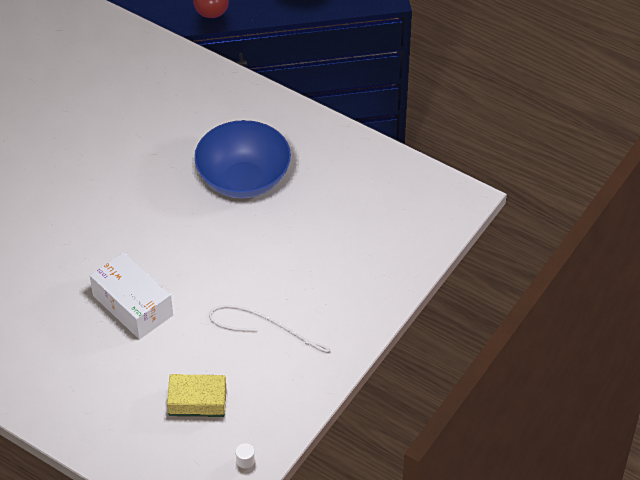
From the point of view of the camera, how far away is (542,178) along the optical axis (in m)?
4.142

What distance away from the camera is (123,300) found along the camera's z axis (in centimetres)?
279.0

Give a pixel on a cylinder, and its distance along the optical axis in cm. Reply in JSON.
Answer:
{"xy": [245, 455], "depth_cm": 263.7}

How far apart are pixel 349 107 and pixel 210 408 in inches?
54.33

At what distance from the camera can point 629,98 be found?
4.311 metres

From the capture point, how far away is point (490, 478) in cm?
234.6

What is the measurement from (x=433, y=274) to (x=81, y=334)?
606 mm

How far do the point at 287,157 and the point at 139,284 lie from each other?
0.378 m

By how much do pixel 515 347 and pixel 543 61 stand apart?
2.369m

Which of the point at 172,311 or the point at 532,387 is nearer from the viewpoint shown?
the point at 532,387

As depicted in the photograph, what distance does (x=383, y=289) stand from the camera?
2.876 metres

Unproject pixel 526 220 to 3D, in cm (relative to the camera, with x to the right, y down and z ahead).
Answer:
(49.6, -4.7, 405.8)

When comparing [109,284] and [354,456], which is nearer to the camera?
[109,284]

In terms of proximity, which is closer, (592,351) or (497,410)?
(497,410)

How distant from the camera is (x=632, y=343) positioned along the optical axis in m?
2.837

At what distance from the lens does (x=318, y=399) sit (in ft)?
8.977

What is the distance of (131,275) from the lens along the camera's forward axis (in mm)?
2823

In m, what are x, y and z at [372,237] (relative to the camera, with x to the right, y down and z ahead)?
(0.092, -0.004, 2.948)
